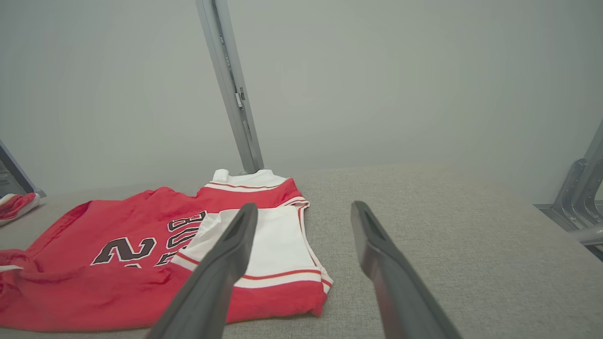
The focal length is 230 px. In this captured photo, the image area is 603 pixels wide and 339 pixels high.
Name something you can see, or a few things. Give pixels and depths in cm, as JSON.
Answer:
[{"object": "jersey", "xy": [276, 242], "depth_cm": 27.1}]

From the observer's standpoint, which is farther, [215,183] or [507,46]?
[507,46]

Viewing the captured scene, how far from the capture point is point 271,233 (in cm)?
28.3

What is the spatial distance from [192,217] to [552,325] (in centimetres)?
39.5

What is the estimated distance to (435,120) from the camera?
0.648m

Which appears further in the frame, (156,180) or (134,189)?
(156,180)

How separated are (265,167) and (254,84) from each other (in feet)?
0.876

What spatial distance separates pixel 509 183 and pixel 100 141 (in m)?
1.366

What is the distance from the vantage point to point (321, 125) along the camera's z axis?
2.295 ft

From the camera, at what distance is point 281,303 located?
0.205 metres

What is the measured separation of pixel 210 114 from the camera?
0.715 m

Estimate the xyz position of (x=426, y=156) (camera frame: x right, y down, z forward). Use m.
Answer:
(0.381, -0.097, 0.703)

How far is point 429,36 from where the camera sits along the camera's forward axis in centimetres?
55.0

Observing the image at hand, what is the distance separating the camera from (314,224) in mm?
310

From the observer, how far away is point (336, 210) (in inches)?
13.10

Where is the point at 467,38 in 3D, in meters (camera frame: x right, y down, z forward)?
(0.397, -0.357, 0.538)

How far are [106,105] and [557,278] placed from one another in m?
1.076

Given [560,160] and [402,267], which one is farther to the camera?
[560,160]
